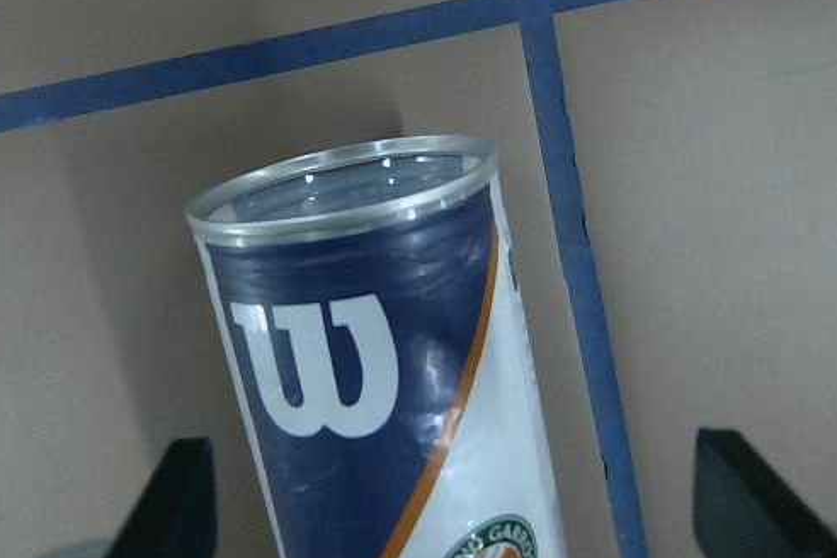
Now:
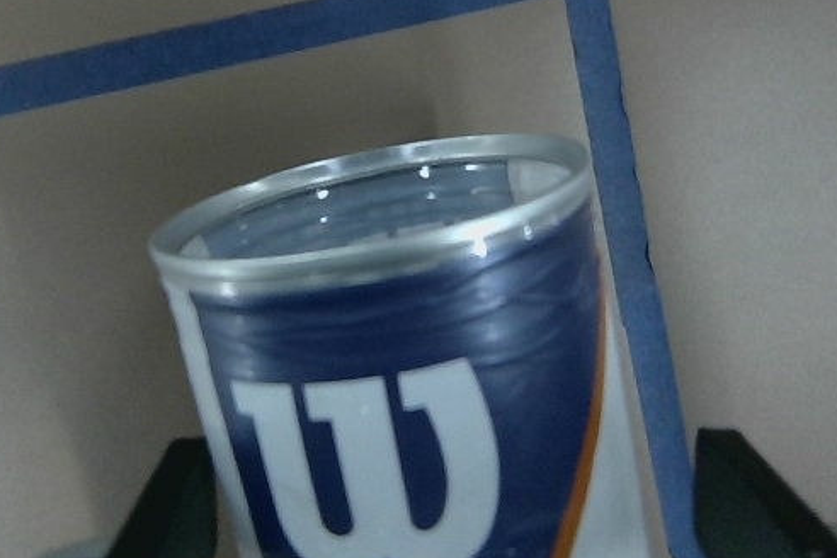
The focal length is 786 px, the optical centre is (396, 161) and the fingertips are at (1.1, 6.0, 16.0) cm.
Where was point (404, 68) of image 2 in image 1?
[392, 81]
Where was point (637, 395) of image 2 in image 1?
[574, 334]
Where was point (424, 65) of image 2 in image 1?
[409, 79]
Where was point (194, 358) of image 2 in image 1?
[212, 287]
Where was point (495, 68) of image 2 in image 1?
[464, 81]
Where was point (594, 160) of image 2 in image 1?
[542, 151]
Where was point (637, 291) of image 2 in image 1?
[575, 253]
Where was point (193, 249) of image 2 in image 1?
[216, 215]
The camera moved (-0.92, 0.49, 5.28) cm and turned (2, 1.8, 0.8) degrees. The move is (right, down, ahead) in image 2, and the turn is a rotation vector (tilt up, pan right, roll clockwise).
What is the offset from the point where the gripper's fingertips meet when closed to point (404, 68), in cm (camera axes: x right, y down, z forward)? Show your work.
Same point in image 1: (392, 81)
Lens distortion: small
Corrected for the turn = (392, 81) rotated by (-2, -1.8, -0.8) degrees = (366, 109)
Disparity in y = 109 - 68 = 41 px
Pixels from centre = 109 - 161 = -52 px
Depth = (focal length · move down - pixels from centre · move ahead) / disparity = (786 · 0.49 - (-52) · 5.28) / 41 = (385.14 - (-274.56)) / 41 = 659.7 / 41 = 16.1 cm
Right of the camera = (x - centre x) · depth / focal length = (404 - 396) · 16.1 / 786 = 0.2 cm
Down from the camera = (y - centre y) · depth / focal length = (68 - 161) · 16.1 / 786 = -1.9 cm
From the fingertips = (right, down, depth) - fingertips = (0.2, -1.9, 16.1) - (1.1, 6.0, 16.0) = (-0.9, -7.9, 0.1) cm
Is that point where the fingertips would close? no
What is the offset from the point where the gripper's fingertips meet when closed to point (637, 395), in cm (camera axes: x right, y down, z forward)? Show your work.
Same point in image 1: (574, 334)
Lens distortion: small
Corrected for the turn = (574, 334) rotated by (-2, -1.8, -0.8) degrees = (552, 359)
Disparity in x = 552 - 637 = -85 px
Pixels from centre = 552 - 396 = 156 px
Depth = (focal length · move right - pixels from centre · move ahead) / disparity = (786 · (-0.92) - 156 · 5.28) / (-85) = (-723.12 - 823.68) / (-85) = -1546.8 / (-85) = 18.2 cm
Right of the camera = (x - centre x) · depth / focal length = (637 - 396) · 18.2 / 786 = 5.6 cm
Down from the camera = (y - centre y) · depth / focal length = (395 - 161) · 18.2 / 786 = 5.4 cm
From the fingertips = (right, down, depth) - fingertips = (5.6, 5.4, 18.2) - (1.1, 6.0, 16.0) = (4.5, -0.6, 2.2) cm
Is that point where the fingertips would close? no
